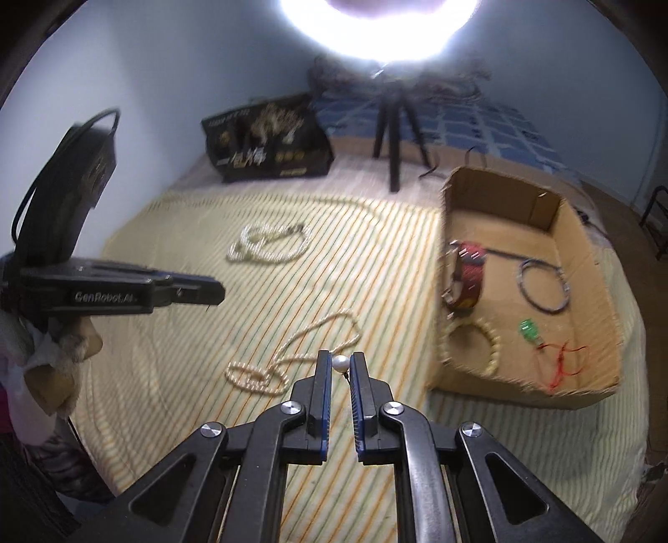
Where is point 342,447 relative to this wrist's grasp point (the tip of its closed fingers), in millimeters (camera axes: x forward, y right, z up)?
(38, 4, -81)

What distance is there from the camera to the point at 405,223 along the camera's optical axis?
305 mm

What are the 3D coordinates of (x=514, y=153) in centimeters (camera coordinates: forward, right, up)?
(47.2, 46.1, 35.1)

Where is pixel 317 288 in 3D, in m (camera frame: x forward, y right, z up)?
(0.261, -0.018, 0.002)

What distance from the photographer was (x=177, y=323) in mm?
259

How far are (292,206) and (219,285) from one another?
0.723ft

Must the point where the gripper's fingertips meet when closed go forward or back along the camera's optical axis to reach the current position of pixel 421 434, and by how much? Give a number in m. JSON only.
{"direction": "back", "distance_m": 0.064}

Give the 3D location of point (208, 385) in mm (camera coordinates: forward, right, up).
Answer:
(210, -120, -90)

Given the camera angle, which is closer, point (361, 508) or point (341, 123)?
point (361, 508)

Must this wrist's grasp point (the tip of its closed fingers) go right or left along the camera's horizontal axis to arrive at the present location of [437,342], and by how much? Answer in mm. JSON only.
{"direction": "right", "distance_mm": 60}

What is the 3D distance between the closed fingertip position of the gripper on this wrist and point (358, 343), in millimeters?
91

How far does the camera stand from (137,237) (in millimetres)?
393

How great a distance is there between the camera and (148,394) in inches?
8.19

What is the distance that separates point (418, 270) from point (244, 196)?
317 millimetres

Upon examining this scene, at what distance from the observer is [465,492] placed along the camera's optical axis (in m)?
0.047

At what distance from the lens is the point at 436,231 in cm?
29.4

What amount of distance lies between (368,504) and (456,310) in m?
0.177

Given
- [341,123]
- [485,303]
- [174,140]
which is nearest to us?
[485,303]

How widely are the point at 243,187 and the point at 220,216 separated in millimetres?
92

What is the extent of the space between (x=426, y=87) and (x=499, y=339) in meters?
1.076

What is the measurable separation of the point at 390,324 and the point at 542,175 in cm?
50.9

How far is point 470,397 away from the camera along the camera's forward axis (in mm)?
173

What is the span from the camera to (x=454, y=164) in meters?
0.402

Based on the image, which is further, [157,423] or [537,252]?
[537,252]

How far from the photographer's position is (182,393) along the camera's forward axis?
8.15 inches

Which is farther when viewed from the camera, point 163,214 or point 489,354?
point 163,214

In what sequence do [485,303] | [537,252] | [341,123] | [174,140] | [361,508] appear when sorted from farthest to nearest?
1. [341,123]
2. [174,140]
3. [537,252]
4. [485,303]
5. [361,508]
